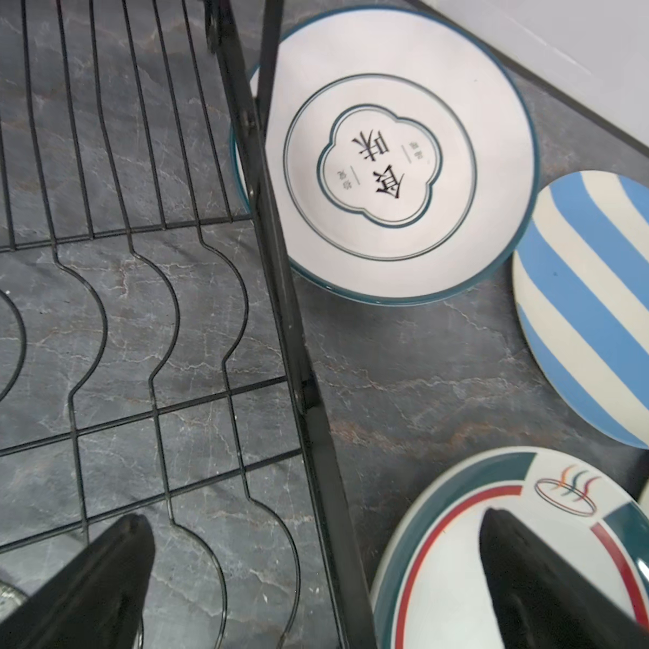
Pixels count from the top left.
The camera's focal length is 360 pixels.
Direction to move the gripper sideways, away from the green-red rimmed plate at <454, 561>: left.
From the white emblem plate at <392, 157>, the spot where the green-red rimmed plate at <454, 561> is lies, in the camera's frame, 25 millimeters right, 241 millimeters down and 52 millimeters back.
